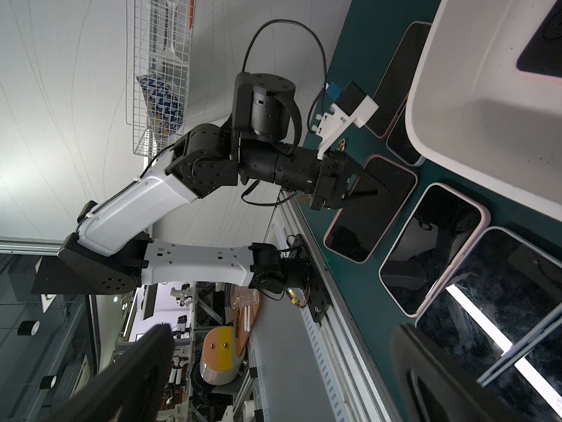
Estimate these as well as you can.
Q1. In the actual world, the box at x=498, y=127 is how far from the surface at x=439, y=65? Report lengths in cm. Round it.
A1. 8 cm

